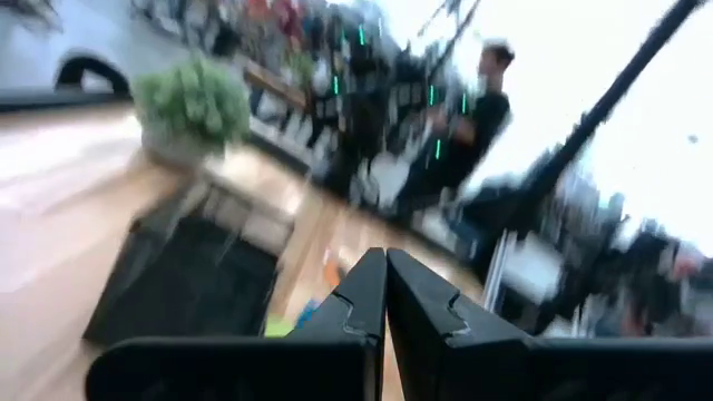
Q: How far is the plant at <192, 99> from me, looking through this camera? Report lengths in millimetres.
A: Close to 435 millimetres.
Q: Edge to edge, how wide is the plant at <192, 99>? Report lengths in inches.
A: Around 5.1 inches, I'd say.
